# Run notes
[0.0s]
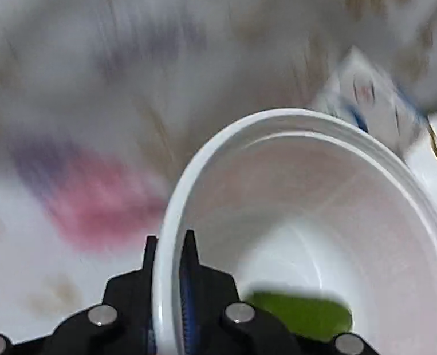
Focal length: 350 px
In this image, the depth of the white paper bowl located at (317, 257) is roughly 7.0 inches.
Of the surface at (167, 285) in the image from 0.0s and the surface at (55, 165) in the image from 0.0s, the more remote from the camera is the surface at (55, 165) in the image from 0.0s.
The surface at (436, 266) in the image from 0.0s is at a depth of 6.1 inches.
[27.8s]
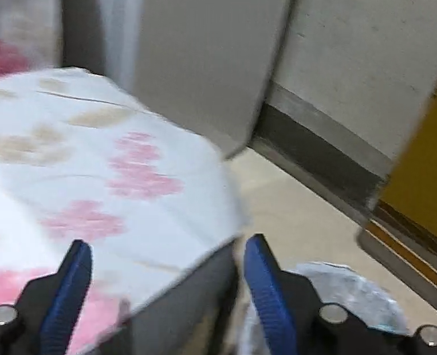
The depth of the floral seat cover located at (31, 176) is 8.7 inches.
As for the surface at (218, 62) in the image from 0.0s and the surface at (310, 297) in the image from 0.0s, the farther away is the surface at (218, 62) in the image from 0.0s.
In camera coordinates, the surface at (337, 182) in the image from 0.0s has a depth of 6.5 inches.
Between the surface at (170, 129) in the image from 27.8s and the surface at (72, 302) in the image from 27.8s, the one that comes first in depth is the surface at (72, 302) in the image from 27.8s.
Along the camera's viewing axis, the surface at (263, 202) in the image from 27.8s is 37.7 inches out.
